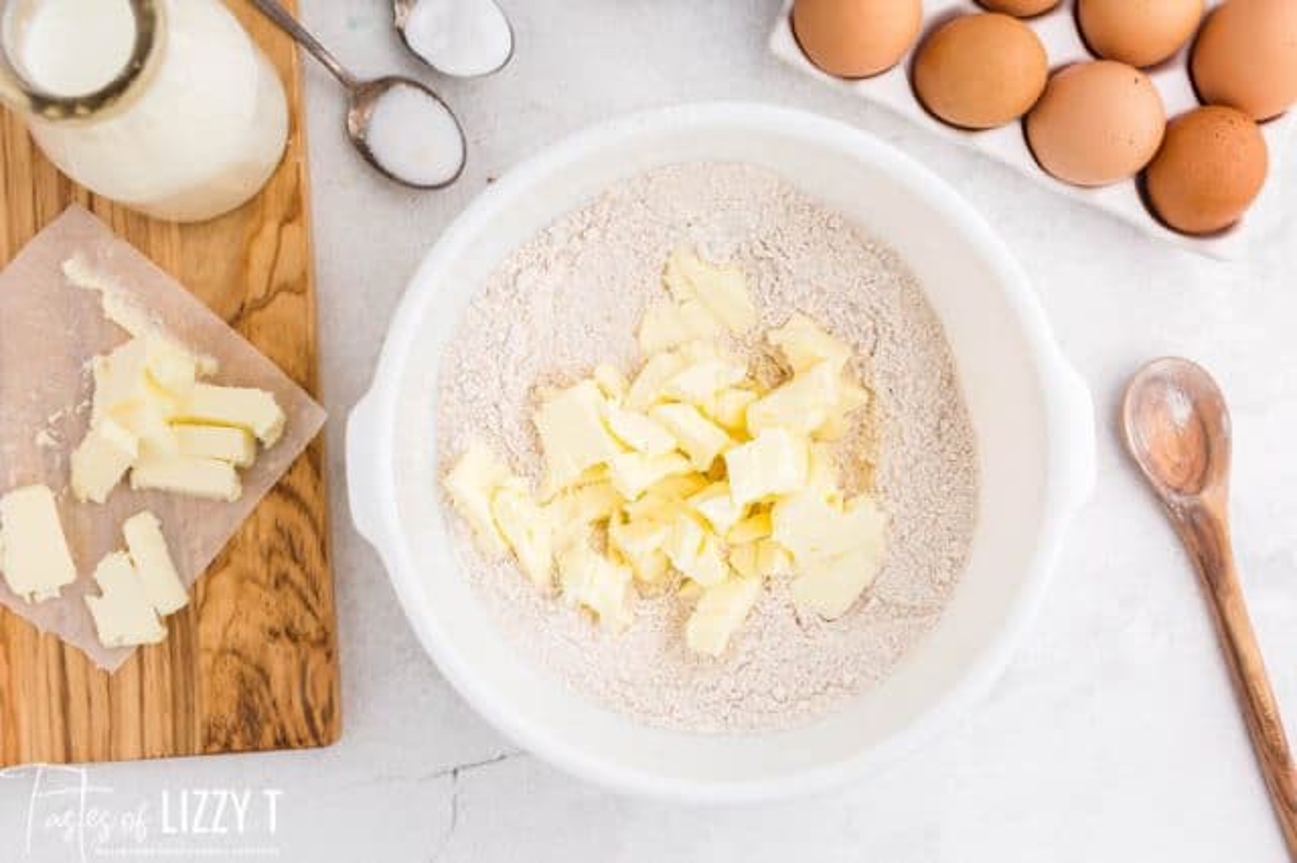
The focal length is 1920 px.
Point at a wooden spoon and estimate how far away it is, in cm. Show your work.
Pixel: (1200, 521)
Edge pixels: (1160, 363), (1293, 857)
Apparent size = √((1293 − 1160)² + (857 − 363)²) = 512 px
Physical size ≈ 20.4 cm
Depth = focal length × physical size / apparent size = 1920 × 20.4 / 512 = 76.5 cm
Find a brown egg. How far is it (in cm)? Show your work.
Pixel: (1097, 124)
Edge pixels: (1032, 150), (1160, 98)
Apparent size = √((1160 − 1032)² + (150 − 98)²) = 138 px
Physical size ≈ 5.2 cm
Depth = focal length × physical size / apparent size = 1920 × 5.2 / 138 = 72.3 cm
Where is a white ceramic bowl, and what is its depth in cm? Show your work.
Pixel: (992, 383)
Edge pixels: (359, 529), (1083, 389)
Apparent size = √((1083 − 359)² + (529 − 389)²) = 737 px
Physical size ≈ 26.6 cm
Depth = focal length × physical size / apparent size = 1920 × 26.6 / 737 = 69.3 cm
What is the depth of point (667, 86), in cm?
76.2
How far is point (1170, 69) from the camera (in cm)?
74.4
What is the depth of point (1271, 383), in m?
0.778
